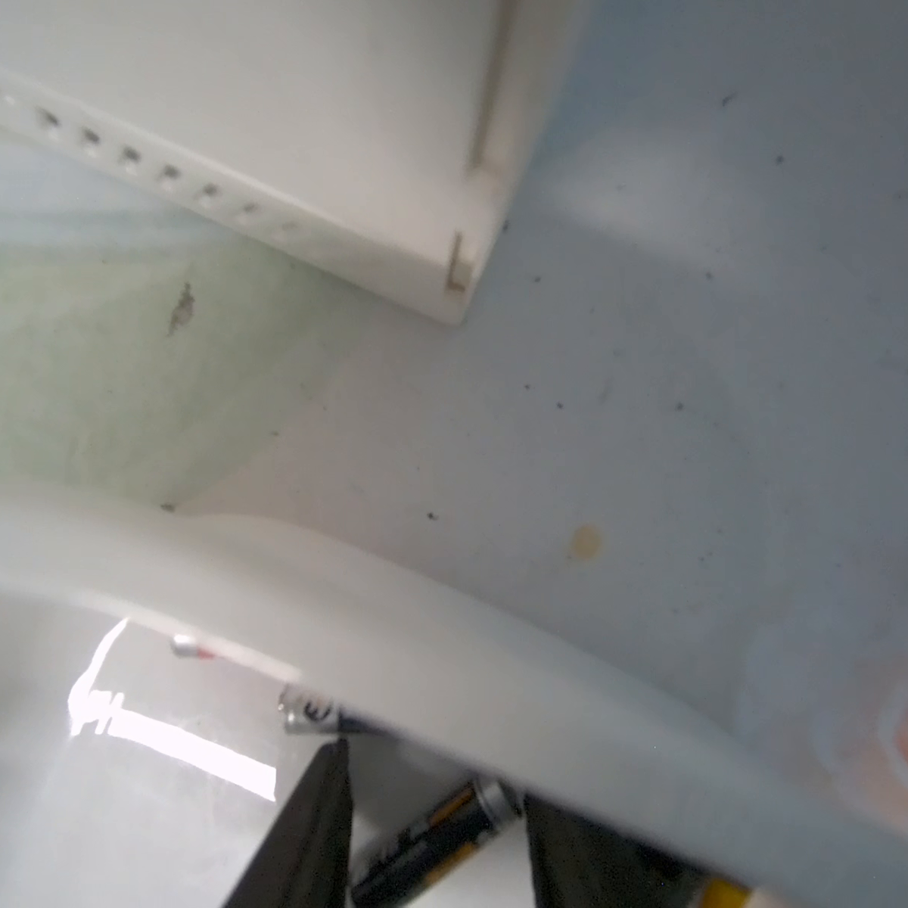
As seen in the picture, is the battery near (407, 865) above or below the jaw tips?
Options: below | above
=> below
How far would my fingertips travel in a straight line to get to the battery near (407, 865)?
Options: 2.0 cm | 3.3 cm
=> 2.0 cm
